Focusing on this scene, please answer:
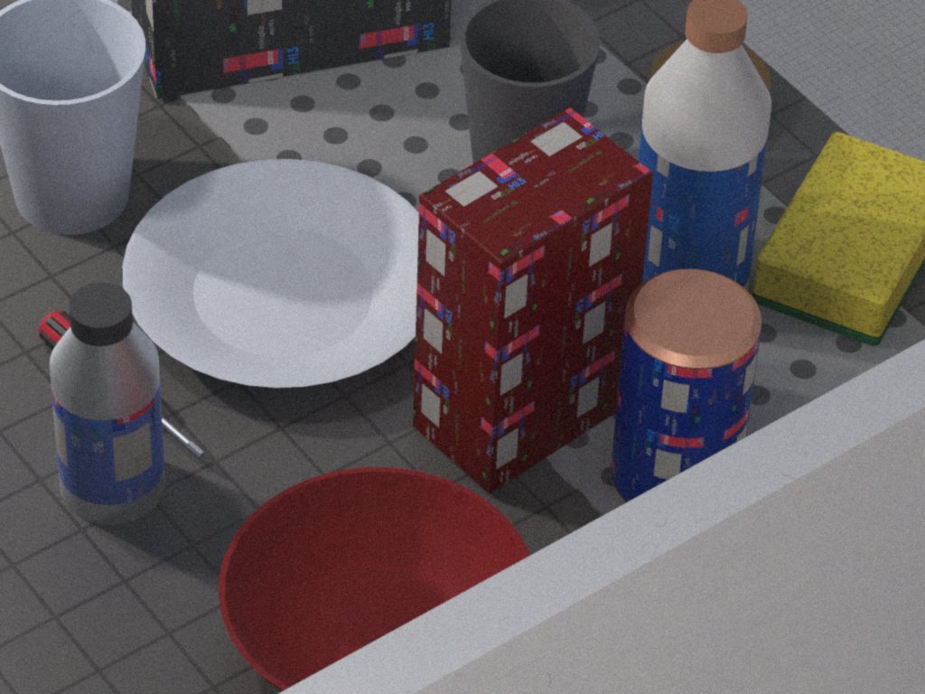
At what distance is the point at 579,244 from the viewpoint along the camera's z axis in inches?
65.08

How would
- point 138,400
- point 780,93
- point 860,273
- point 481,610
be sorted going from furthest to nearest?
point 780,93 → point 860,273 → point 138,400 → point 481,610

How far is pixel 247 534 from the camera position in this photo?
65.63 inches

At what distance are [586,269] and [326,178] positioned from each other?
241 millimetres

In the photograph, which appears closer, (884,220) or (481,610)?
(481,610)

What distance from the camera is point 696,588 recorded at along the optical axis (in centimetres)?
95.6

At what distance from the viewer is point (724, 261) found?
70.46 inches

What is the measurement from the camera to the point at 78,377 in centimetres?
165.1

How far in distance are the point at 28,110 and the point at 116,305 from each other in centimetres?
18.0

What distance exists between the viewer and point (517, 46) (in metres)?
1.865

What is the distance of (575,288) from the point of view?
1.675m

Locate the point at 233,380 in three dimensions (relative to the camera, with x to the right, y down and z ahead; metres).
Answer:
(-0.117, 0.017, 1.757)

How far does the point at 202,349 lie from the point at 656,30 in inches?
14.49

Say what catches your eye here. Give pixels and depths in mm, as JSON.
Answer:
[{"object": "bottle", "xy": [107, 409], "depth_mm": 1657}]

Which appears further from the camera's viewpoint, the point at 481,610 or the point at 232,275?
the point at 232,275

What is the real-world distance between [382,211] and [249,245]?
0.241ft

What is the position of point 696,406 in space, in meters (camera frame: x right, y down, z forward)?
(0.112, 0.028, 1.659)

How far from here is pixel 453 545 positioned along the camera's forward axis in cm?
169.3
